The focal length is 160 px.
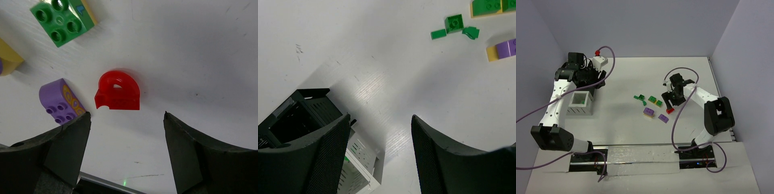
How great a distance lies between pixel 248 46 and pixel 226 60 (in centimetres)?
2.1

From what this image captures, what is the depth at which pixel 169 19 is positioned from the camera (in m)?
0.135

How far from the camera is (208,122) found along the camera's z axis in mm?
200

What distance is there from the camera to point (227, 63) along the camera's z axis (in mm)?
154

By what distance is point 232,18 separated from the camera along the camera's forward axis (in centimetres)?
13.1

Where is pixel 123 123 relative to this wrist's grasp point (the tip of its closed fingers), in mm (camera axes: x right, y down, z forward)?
(-6, 18, 64)

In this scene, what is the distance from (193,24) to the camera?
0.136 metres

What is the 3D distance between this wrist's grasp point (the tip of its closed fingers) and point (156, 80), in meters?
0.052

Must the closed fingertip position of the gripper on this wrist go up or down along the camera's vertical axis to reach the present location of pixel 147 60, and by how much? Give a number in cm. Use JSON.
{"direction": "up", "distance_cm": 5.4}

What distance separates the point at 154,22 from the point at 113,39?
1.60 inches

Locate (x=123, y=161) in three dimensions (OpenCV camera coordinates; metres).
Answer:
(-0.014, 0.112, 0.269)

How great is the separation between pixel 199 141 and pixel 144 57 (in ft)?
0.331

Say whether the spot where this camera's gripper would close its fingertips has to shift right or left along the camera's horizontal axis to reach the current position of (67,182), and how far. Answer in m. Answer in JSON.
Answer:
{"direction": "left", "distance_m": 0.036}

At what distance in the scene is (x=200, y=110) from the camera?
0.190 meters

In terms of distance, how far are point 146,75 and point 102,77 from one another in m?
0.047

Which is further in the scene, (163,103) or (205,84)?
(163,103)

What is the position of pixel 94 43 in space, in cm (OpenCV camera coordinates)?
(-3.7, -5.1, 15.3)

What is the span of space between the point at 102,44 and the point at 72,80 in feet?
0.189

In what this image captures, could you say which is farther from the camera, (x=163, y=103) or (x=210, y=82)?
(x=163, y=103)

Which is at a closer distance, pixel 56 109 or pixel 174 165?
pixel 174 165

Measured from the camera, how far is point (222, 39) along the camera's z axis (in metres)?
0.141

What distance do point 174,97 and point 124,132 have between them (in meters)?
0.088

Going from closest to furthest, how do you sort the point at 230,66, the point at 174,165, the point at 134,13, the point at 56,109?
the point at 174,165 → the point at 134,13 → the point at 230,66 → the point at 56,109

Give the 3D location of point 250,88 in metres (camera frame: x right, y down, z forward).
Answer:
(0.127, -0.008, 0.167)

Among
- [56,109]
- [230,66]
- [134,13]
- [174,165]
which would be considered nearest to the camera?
[174,165]

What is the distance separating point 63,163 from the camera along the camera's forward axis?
95 mm

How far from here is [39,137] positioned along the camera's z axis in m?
0.088
